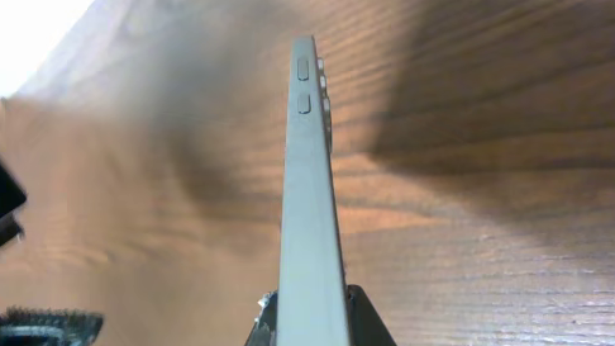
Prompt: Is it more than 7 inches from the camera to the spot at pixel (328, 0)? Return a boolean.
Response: True

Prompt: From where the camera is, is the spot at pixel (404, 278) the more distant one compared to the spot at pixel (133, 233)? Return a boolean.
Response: False

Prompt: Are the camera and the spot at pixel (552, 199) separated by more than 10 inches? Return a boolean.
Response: False

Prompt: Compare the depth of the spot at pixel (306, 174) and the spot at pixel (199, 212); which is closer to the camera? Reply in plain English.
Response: The spot at pixel (306, 174), by the look of it.

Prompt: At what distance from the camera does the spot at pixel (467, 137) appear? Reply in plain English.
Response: Roughly 7.3 inches.

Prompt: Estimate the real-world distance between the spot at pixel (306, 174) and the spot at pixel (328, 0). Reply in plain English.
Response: About 7.4 inches.

